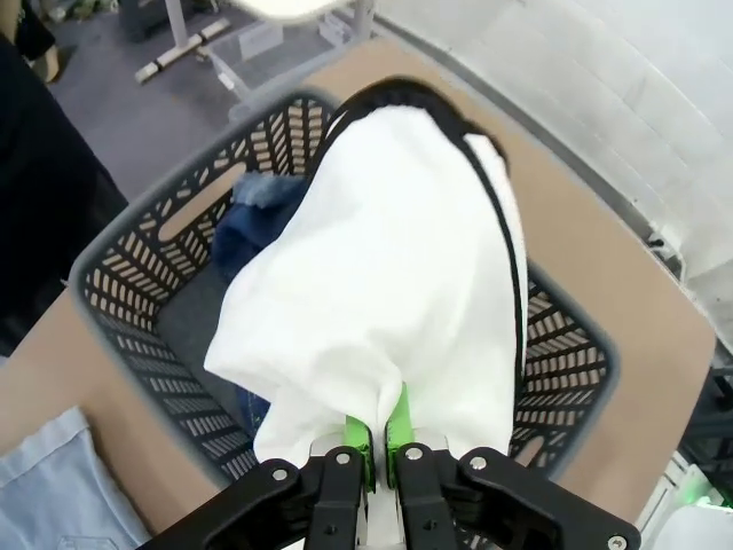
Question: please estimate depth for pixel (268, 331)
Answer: 14.0cm

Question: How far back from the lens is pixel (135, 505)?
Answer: 28.2cm

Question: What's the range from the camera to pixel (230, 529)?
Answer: 7.7cm

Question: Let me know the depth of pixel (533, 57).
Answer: 131.2cm

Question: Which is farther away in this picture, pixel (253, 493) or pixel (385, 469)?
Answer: pixel (385, 469)

